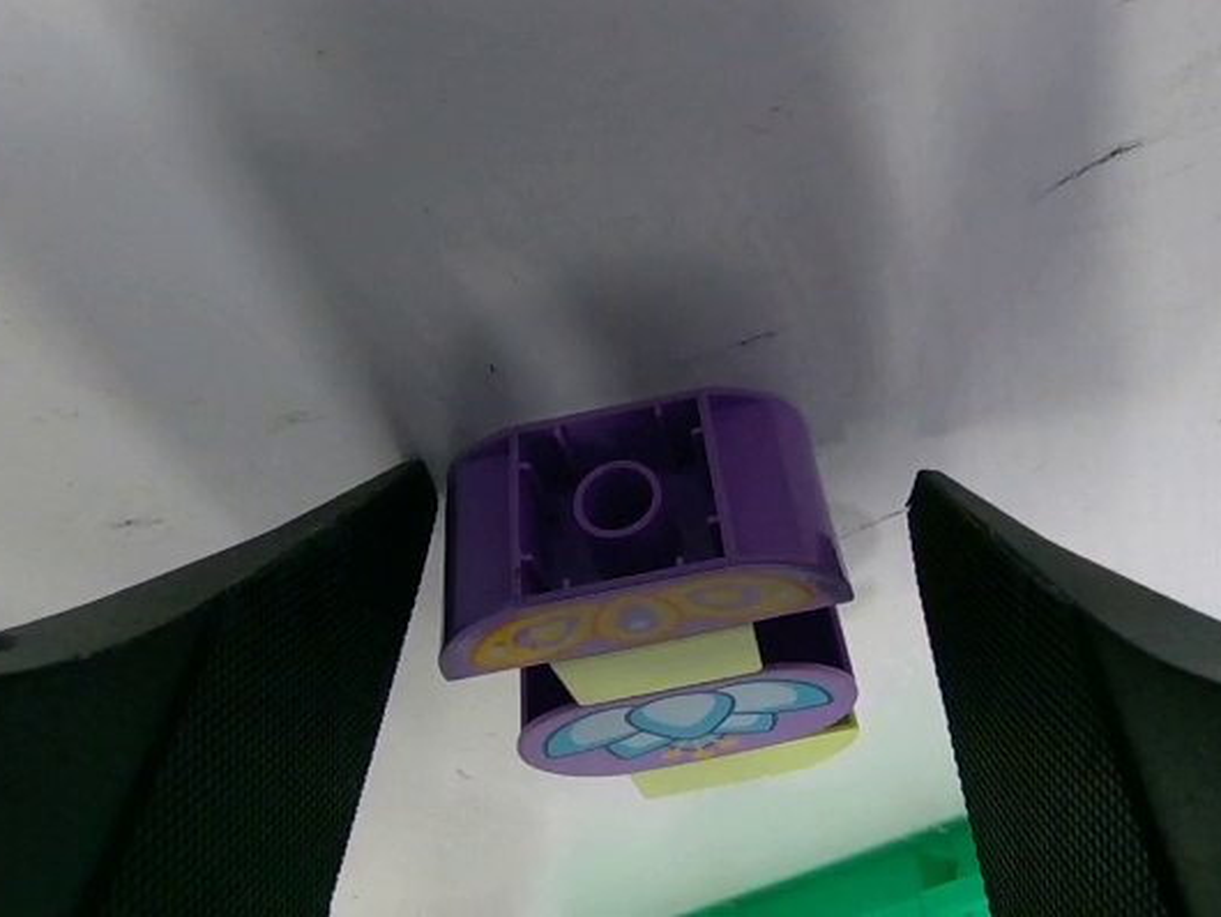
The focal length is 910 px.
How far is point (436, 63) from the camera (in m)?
0.095
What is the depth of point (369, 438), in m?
0.138
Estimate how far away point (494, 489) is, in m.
0.139
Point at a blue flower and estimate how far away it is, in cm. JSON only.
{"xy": [676, 722], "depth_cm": 16.2}
